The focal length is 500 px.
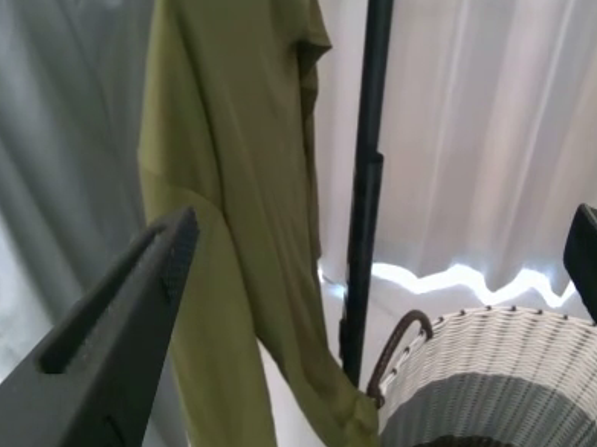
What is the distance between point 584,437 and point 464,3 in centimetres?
87.2

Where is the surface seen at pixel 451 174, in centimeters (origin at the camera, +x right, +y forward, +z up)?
(40.9, 128.5, 13.1)

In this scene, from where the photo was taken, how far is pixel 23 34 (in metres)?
0.377

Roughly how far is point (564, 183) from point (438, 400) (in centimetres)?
78.2

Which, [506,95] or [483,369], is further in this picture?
[506,95]

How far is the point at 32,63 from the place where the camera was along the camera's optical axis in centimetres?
38.8

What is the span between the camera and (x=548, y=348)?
2.397 ft

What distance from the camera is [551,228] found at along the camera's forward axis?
134.7cm

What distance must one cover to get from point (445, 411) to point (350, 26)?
76.6 centimetres

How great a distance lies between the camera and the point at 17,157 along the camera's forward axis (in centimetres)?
40.3

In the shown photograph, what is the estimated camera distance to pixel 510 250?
141.3 centimetres

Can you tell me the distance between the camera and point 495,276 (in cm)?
145.7

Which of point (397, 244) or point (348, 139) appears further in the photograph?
point (397, 244)

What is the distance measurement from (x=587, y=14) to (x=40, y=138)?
1.090m

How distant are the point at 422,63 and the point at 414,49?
0.124ft

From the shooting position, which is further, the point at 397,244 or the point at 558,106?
the point at 397,244

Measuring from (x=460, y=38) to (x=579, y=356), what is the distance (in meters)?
0.719

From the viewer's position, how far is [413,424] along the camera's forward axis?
0.801 meters

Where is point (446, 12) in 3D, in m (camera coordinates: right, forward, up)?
(0.322, 1.045, 0.456)

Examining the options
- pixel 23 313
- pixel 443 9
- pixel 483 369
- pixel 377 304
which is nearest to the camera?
pixel 23 313

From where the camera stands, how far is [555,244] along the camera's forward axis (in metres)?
1.364

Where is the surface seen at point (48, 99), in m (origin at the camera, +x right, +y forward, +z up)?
(-0.192, 0.402, 0.096)

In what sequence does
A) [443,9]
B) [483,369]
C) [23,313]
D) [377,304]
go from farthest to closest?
[377,304]
[443,9]
[483,369]
[23,313]
